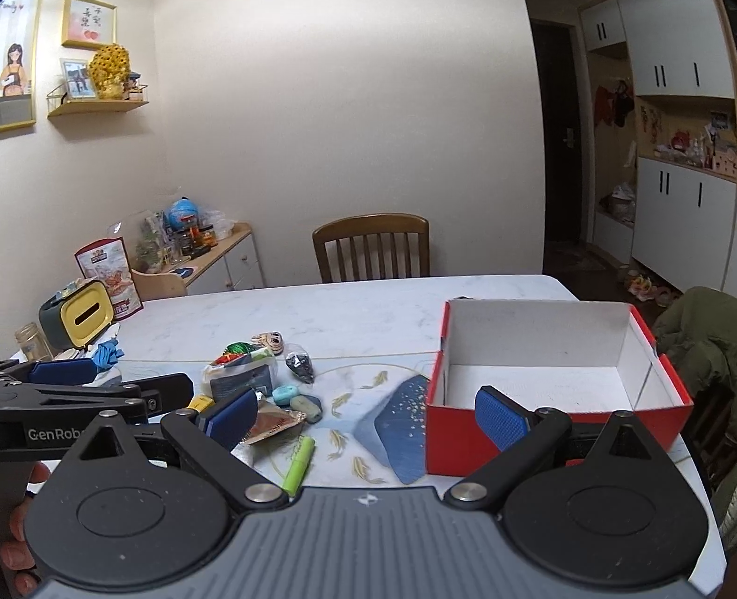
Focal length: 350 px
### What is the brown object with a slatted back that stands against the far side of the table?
A chair

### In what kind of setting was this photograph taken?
A room inside a home

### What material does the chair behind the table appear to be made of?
Wood

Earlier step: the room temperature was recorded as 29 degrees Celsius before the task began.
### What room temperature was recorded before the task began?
29 degrees Celsius

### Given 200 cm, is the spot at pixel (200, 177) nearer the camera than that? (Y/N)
Y

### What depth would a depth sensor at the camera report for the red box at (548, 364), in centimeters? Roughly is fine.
46

